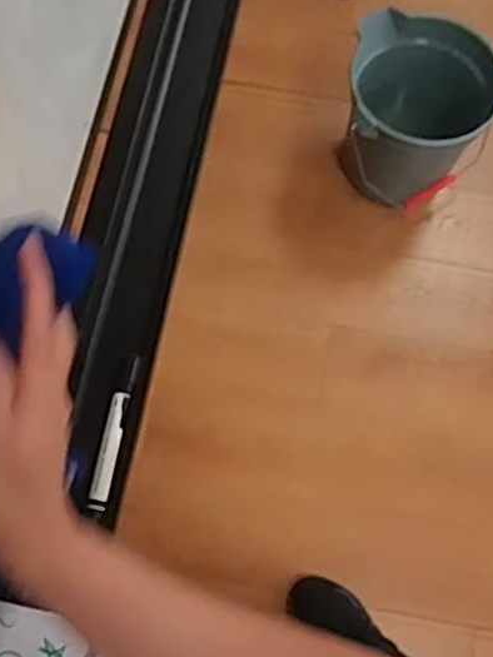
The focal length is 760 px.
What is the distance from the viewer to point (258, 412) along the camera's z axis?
1274mm

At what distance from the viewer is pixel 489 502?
4.075ft

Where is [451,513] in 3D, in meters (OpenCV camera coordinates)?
(0.333, 0.302, 1.228)

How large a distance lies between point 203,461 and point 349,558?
283 mm

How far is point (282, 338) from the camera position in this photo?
1.319 m

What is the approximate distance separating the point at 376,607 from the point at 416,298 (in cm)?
53.8

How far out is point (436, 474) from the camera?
4.085ft

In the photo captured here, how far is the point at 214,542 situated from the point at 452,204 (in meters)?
0.764

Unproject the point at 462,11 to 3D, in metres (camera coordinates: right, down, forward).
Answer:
(0.460, -0.673, 1.686)

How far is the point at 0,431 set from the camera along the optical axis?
0.367 metres

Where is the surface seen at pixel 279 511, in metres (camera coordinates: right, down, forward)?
(0.054, 0.297, 1.218)

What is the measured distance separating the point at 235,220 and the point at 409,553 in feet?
2.098

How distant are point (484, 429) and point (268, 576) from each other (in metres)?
0.438

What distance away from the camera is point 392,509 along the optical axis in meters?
1.219

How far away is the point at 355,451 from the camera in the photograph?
1256 millimetres

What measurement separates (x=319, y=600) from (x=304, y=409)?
31.0 cm

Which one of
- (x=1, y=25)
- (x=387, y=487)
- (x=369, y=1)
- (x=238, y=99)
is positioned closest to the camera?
(x=1, y=25)

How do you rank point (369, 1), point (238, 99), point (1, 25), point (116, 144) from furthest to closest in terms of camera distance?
1. point (369, 1)
2. point (238, 99)
3. point (116, 144)
4. point (1, 25)

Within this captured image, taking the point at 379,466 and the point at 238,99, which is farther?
the point at 238,99

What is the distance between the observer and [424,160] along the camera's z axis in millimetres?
1462

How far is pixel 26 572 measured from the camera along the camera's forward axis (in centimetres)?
36.5

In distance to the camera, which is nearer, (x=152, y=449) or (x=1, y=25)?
(x=1, y=25)

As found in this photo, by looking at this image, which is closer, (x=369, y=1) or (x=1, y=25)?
(x=1, y=25)
